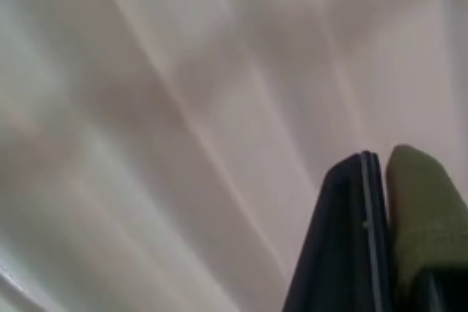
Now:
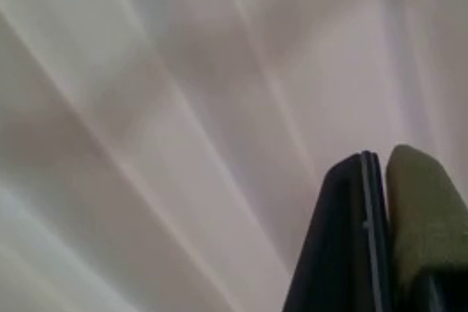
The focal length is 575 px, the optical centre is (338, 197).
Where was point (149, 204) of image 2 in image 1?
[219, 170]
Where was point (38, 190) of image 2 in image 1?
[127, 146]
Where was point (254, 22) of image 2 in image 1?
[327, 11]
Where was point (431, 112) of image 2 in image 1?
out of view
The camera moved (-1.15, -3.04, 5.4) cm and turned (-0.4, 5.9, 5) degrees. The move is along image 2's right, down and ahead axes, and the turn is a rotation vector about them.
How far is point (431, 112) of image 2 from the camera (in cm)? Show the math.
Same point in image 1: out of view, so can't triangulate
Depth by eye ≈ 77.8 cm
